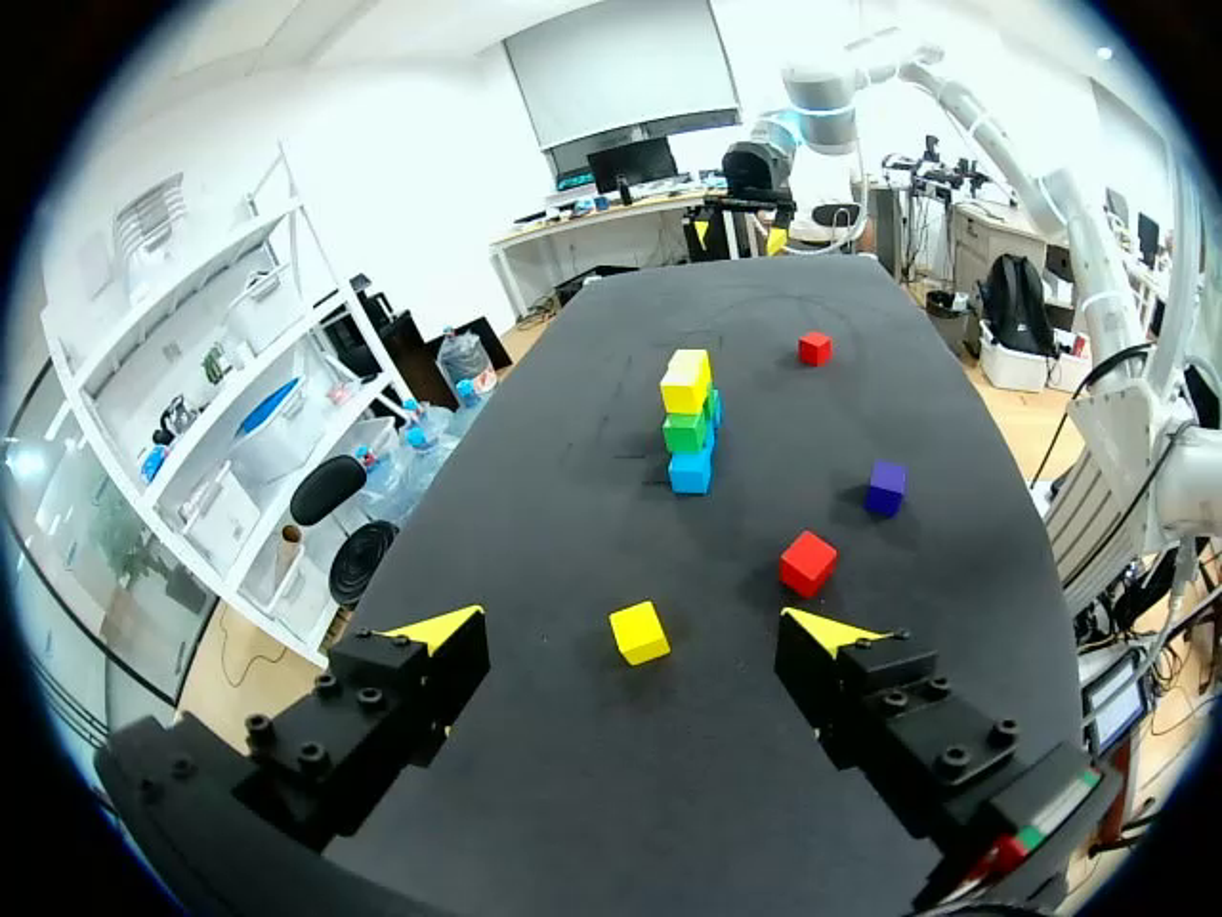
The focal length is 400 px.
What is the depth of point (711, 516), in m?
0.338
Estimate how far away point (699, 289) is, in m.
0.707
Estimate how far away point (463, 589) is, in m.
0.346
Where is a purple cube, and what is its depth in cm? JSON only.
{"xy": [888, 488], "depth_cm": 26.9}
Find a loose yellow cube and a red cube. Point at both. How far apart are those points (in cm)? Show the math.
Loose yellow cube: pixel (640, 633), depth ≈ 24.9 cm
Red cube: pixel (806, 562), depth ≈ 25.0 cm
Difference in the image plane ≈ 12.2 cm
Depth difference = 25.0 - 24.9 = 0.1 cm
Straight-line distance = √(difference in the image plane² + depth difference²) = √(12.2² + 0.1²) = 12.2 cm
